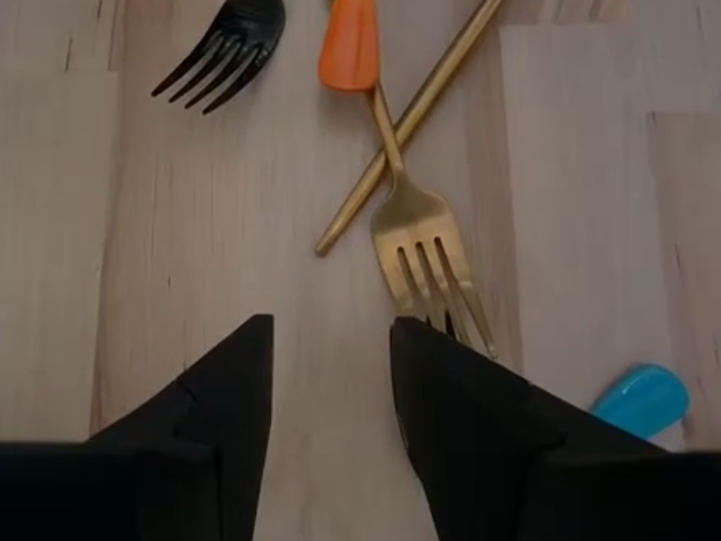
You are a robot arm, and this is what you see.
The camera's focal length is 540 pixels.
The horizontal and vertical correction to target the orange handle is 8 mm right and 64 mm up.
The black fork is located 129 mm from the end effector's fingertips.
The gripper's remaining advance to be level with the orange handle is 93 mm.
